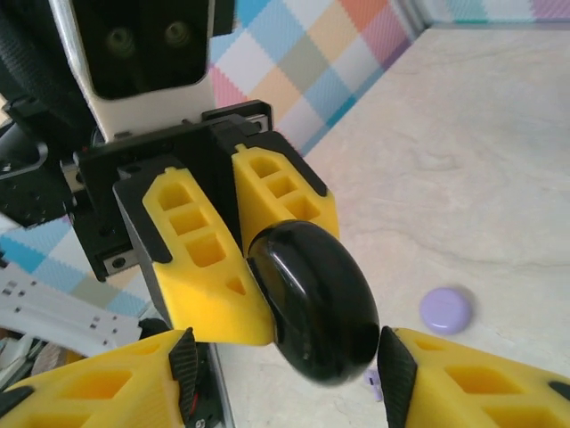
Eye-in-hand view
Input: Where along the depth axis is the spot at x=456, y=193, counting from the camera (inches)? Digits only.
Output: 17.7
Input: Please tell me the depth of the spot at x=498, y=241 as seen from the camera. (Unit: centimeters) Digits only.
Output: 38.0
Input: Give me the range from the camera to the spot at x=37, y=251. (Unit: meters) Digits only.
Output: 0.700
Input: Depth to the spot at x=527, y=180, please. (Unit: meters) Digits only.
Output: 0.396
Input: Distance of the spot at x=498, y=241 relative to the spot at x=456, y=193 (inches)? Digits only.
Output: 3.5
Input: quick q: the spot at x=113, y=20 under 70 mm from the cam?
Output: no
